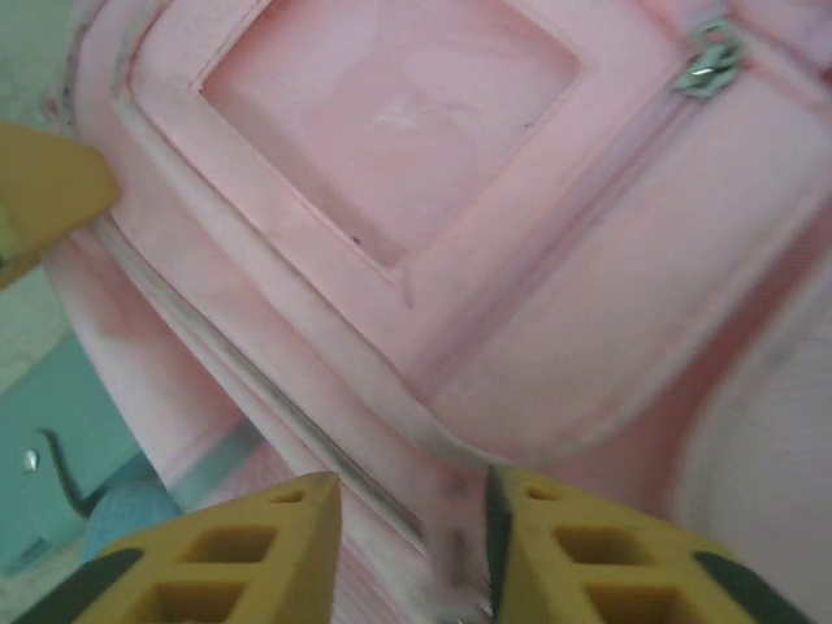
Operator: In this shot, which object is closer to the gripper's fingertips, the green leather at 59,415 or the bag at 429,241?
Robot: the bag
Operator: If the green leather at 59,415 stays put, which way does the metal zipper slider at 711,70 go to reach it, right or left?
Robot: left
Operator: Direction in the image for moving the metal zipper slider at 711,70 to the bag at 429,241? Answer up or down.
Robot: down
